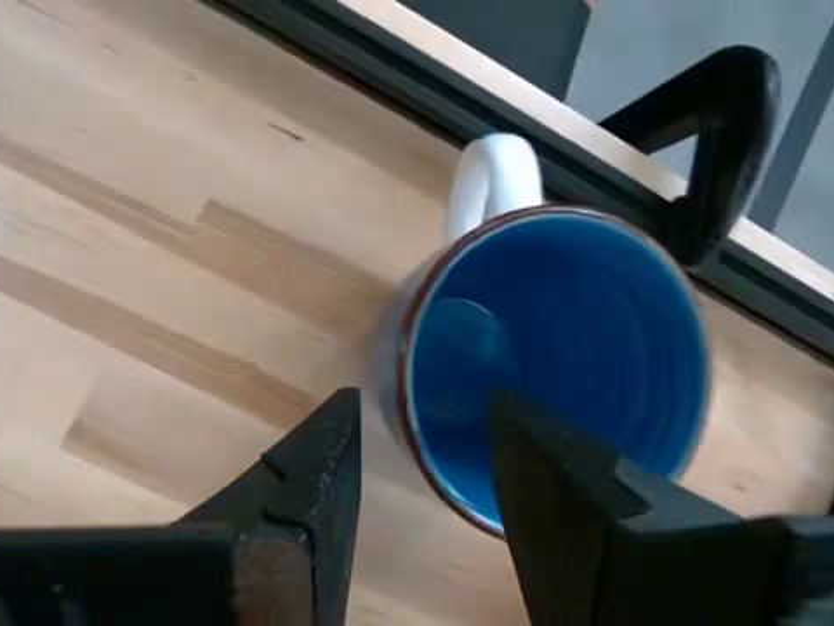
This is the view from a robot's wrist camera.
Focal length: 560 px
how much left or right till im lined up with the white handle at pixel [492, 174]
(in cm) right by 2.4 centimetres
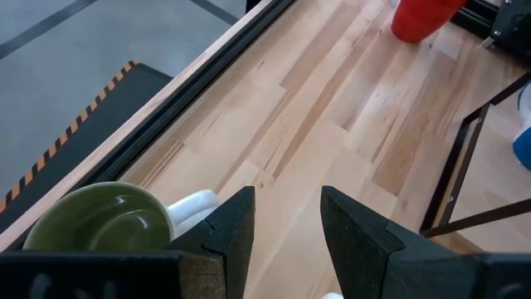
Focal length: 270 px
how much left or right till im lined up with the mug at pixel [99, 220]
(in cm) left by 16.3 centimetres
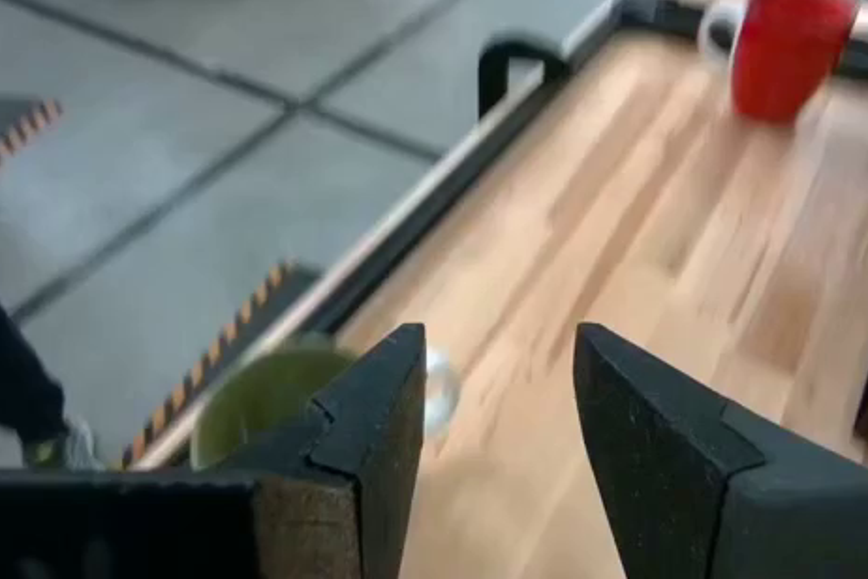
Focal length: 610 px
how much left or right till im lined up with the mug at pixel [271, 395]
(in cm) left by 10.6 centimetres
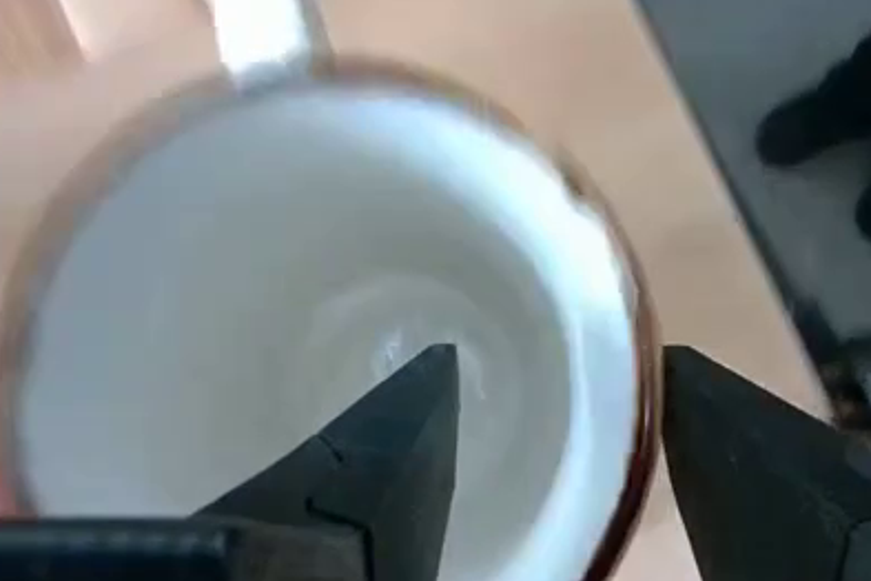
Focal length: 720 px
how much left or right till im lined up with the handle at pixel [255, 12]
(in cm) left by 5.1 centimetres
